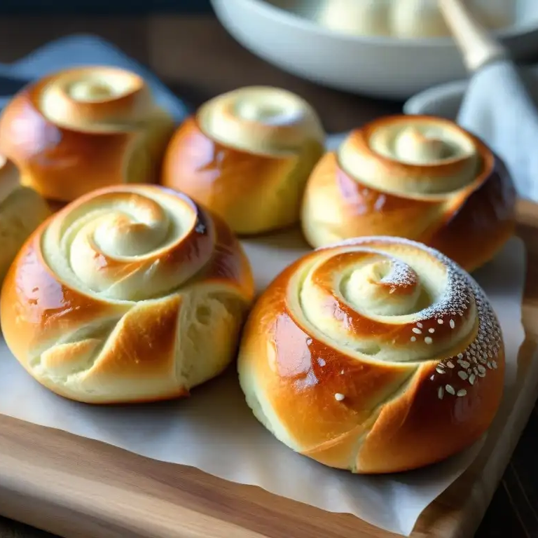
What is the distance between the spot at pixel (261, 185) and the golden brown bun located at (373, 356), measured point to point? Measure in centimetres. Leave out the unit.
13.6
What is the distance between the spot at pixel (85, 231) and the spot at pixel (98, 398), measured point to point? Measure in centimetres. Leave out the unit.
6.7
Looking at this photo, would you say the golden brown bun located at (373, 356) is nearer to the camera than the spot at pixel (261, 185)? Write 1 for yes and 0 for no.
1
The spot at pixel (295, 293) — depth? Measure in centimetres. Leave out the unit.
44.7
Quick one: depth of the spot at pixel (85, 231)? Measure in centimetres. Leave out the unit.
46.4
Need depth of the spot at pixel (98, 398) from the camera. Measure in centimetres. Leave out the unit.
44.4
